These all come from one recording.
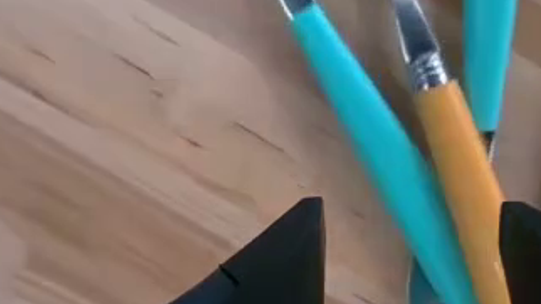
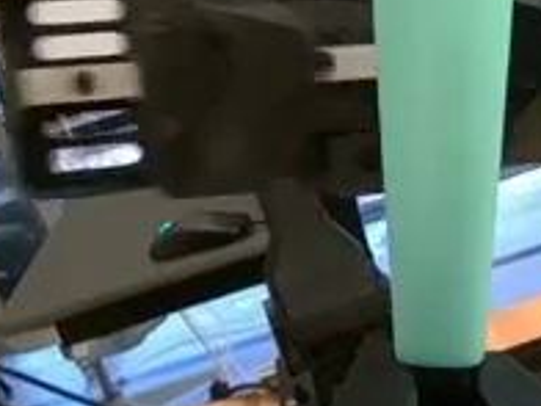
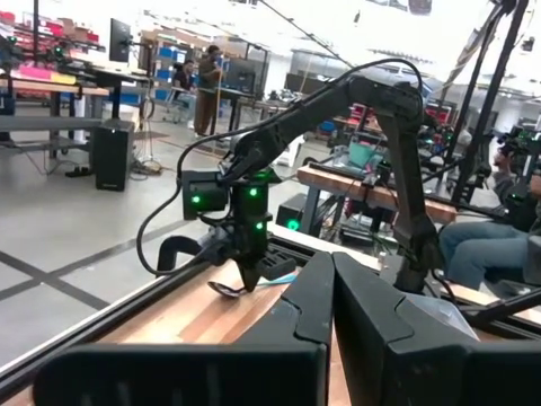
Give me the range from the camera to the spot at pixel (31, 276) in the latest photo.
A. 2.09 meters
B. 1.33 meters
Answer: A
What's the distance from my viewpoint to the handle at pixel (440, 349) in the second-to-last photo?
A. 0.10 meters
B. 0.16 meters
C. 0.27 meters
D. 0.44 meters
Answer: A
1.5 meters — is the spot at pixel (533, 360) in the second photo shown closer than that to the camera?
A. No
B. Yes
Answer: B
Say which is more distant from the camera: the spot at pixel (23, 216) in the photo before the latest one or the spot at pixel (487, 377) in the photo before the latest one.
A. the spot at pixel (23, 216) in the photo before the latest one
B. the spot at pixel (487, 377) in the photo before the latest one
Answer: A
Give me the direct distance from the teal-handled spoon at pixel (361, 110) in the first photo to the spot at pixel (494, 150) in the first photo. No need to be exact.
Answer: 0.04 meters
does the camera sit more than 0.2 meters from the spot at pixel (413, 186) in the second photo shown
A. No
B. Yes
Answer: A
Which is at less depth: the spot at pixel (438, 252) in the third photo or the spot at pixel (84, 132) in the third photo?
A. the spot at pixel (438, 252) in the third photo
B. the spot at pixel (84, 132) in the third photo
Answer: A
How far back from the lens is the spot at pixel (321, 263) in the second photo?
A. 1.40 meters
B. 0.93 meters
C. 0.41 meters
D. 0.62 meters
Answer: D
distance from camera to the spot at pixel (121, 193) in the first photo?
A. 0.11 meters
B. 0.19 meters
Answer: B
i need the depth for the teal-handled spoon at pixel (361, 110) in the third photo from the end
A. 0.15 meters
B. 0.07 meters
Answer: A
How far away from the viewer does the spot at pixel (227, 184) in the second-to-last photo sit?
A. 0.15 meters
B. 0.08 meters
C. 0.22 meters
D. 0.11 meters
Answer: C
